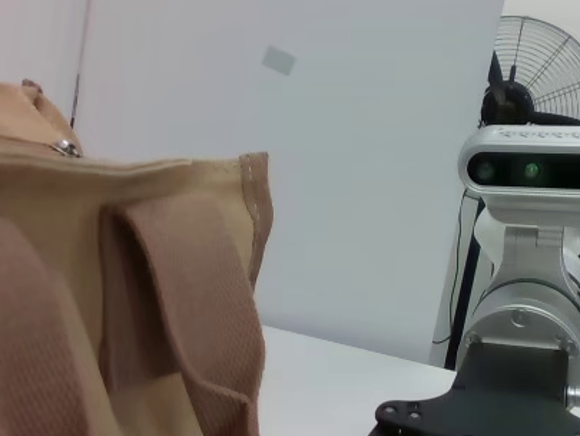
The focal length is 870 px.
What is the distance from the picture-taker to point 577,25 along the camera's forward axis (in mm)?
2519

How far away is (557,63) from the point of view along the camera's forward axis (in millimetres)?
2561

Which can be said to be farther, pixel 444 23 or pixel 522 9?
pixel 522 9

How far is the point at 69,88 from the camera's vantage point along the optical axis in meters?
0.903

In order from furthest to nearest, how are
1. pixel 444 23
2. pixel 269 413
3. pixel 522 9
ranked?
pixel 522 9 > pixel 444 23 > pixel 269 413

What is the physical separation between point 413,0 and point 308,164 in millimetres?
189

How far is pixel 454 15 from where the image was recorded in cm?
82.7

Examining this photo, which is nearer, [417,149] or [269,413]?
[269,413]

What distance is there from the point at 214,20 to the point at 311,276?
0.275m

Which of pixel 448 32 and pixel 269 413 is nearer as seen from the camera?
pixel 269 413

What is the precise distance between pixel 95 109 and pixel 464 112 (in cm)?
37.5

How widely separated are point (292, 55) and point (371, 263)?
8.83 inches

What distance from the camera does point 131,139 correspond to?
2.987 feet

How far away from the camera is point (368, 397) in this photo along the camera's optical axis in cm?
77.8

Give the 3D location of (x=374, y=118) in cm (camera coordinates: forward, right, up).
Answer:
(86.1, 8.4, 9.9)

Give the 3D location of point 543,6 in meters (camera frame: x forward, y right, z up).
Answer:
(2.532, 0.742, 0.620)

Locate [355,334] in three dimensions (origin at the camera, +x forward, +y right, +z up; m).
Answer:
(0.910, 0.069, -0.123)

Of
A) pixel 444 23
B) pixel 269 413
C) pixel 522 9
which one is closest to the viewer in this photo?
pixel 269 413

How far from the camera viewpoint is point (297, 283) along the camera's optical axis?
2.985ft

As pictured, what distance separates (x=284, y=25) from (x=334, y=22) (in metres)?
0.050

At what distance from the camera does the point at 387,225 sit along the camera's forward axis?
0.881 metres

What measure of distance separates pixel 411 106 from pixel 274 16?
161 mm

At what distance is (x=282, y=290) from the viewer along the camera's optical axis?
2.998ft
